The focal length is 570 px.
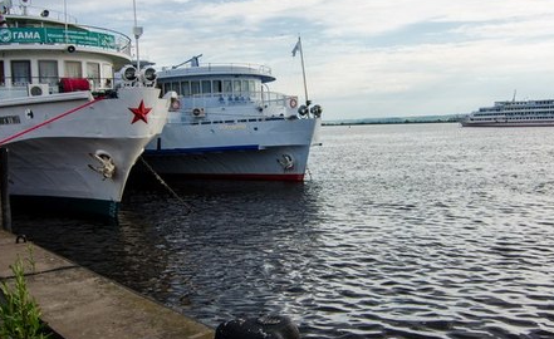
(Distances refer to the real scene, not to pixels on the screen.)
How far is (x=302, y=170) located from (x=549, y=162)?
20.4 metres

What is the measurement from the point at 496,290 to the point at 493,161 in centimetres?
3299

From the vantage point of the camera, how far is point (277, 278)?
9887 millimetres

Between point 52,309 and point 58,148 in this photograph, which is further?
point 58,148

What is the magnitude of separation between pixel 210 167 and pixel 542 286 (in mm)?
19431

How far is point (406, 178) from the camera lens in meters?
28.0

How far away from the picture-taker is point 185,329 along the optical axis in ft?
17.3

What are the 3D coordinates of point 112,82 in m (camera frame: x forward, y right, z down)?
(16.41, -4.76, -2.52)

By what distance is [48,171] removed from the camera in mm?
15833

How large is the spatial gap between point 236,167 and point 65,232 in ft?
41.8

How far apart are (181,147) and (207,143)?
1.31 m

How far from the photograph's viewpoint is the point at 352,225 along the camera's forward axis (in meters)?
15.3

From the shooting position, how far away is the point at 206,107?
91.2 feet

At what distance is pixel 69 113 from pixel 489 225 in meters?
11.0

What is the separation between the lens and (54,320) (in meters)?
5.59

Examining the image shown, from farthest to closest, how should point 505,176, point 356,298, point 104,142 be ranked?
point 505,176, point 104,142, point 356,298

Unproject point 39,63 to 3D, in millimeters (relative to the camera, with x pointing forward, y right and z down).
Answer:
(17153, -7199, -3212)

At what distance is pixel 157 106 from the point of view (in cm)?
1517

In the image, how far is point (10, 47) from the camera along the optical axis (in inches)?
647

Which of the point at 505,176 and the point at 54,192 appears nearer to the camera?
the point at 54,192

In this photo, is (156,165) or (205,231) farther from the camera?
(156,165)

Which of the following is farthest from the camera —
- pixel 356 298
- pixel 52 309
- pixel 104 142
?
pixel 104 142

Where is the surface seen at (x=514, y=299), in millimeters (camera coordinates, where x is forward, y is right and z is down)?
(8442, 3505, 1925)
